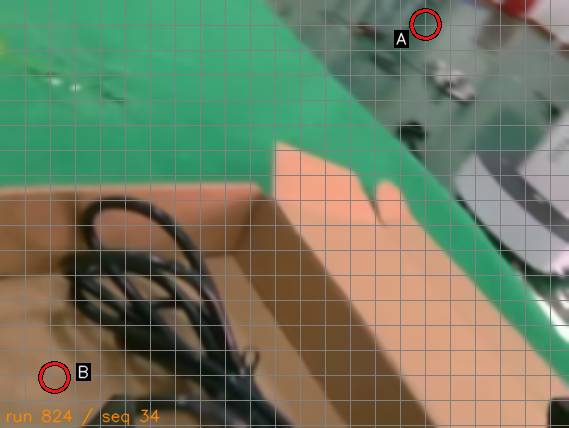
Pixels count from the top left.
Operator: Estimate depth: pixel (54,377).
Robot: 0.9ft
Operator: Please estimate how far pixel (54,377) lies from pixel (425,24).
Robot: 17.2ft
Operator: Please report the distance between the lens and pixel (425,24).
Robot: 16.5ft
